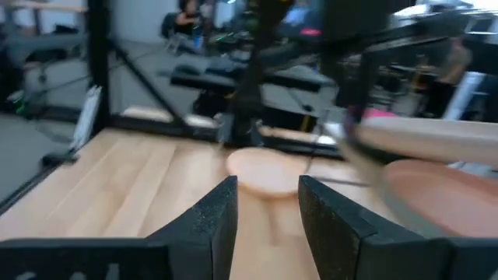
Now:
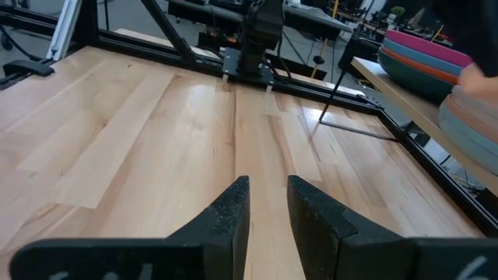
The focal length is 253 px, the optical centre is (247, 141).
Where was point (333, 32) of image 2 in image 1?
[315, 86]
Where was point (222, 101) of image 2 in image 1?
[218, 167]
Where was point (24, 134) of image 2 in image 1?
[61, 218]
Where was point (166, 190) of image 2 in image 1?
hidden
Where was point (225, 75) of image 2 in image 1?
[219, 141]
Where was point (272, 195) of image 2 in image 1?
[260, 252]
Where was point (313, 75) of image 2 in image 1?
[304, 125]
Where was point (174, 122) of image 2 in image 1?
[177, 193]
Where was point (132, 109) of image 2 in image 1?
[143, 184]
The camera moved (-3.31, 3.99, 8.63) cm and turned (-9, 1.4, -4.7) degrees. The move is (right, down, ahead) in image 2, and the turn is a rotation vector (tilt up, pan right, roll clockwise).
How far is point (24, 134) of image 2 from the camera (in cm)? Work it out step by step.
Same point in image 1: (61, 218)
Lens distortion: small
Without the rotation = (61, 218) rotated by (9, -1.4, 4.7) degrees = (53, 162)
Shift in x = 53 − 24 = 29 px
Pixels from centre = 53 − 247 = -194 px
Depth = (focal length × move right − pixels from centre × move ahead) ÷ shift = (253 × (-3.31) − (-194) × 8.63) ÷ 29 = (-837.43 − (-1674.22)) ÷ 29 = 836.79 ÷ 29 = 28.9 cm
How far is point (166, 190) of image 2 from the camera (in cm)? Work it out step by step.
Same point in image 1: hidden, so can't triangulate
Depth ≈ 27.8 cm
